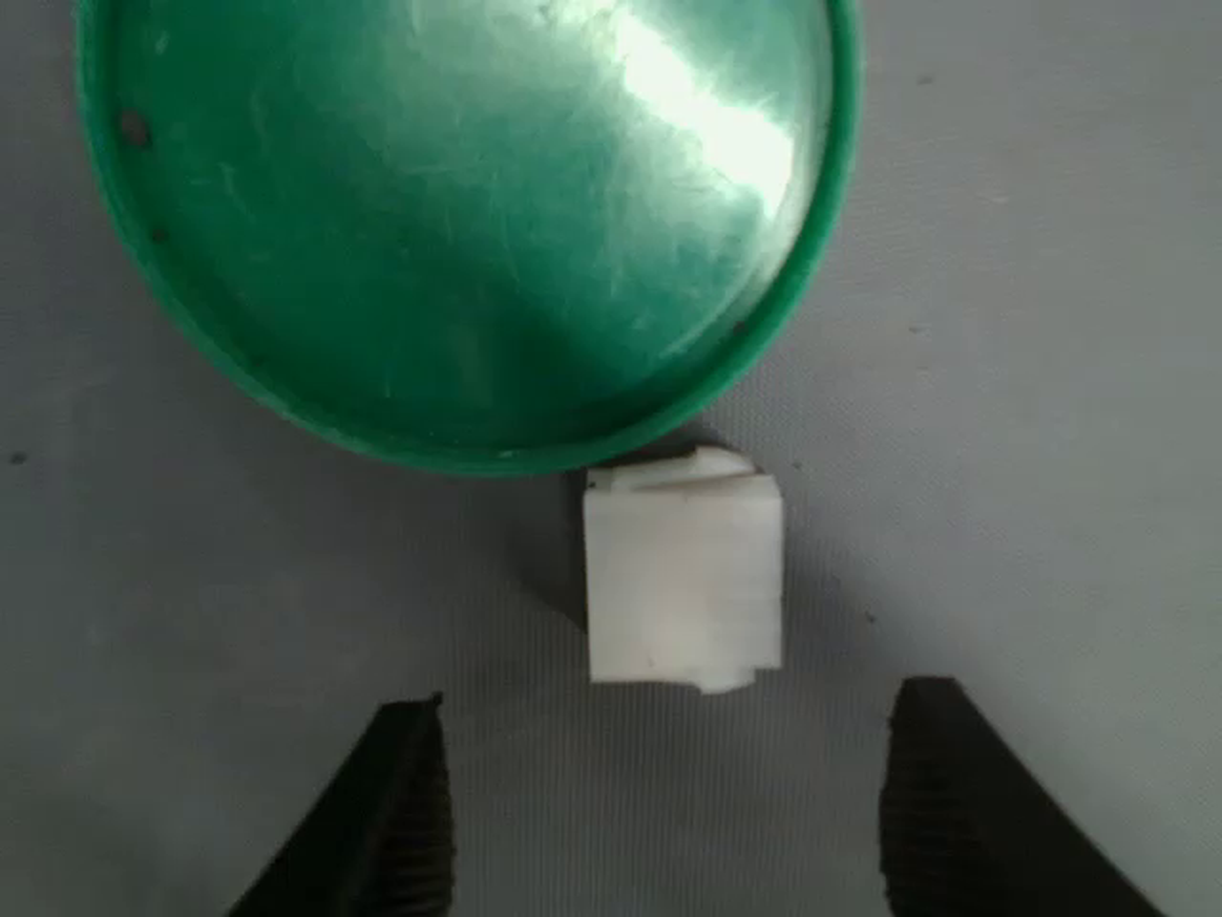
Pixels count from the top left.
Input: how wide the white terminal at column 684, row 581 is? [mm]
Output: about 25 mm
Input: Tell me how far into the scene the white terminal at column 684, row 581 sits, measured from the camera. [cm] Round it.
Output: about 14 cm
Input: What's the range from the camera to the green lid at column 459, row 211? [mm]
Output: about 141 mm
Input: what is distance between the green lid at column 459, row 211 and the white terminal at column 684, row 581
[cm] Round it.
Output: about 5 cm
